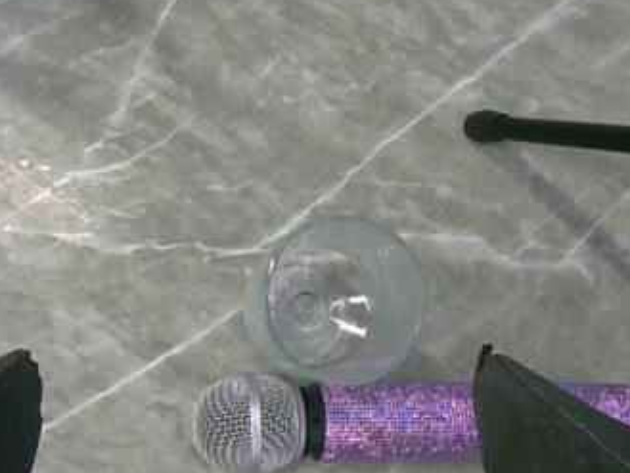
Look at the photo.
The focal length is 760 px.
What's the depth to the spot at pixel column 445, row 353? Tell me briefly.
Looking through the camera, the spot at pixel column 445, row 353 is about 16.6 inches away.
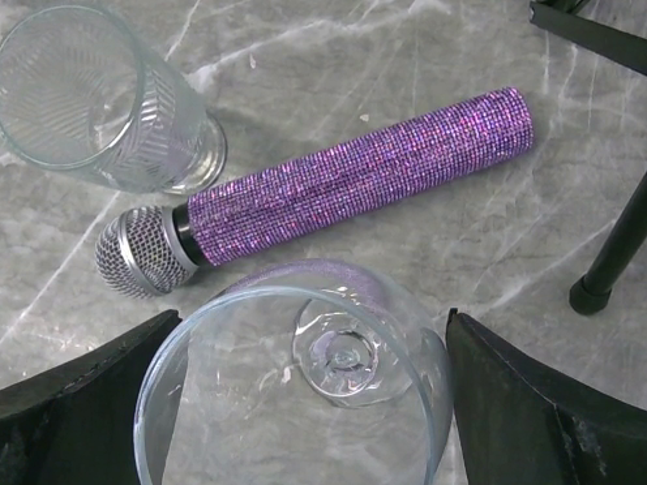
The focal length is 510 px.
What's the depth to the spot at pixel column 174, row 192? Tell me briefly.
Looking through the camera, the spot at pixel column 174, row 192 is about 12.3 inches away.
